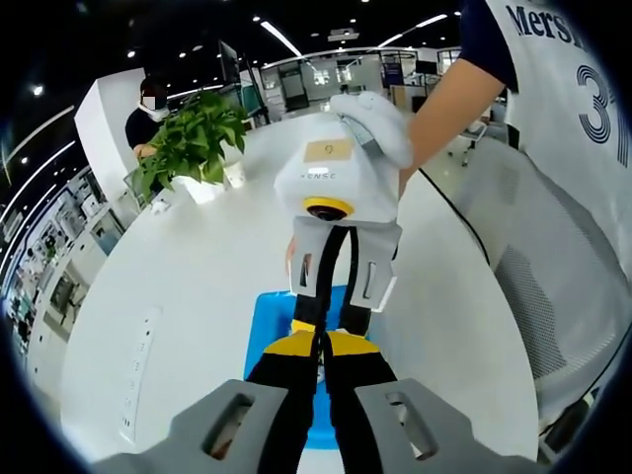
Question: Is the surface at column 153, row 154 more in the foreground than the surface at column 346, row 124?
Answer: nope

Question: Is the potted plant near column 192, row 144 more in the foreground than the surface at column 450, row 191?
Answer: yep

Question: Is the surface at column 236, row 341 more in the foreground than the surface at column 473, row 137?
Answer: yep

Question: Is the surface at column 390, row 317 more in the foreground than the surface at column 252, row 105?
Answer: yep

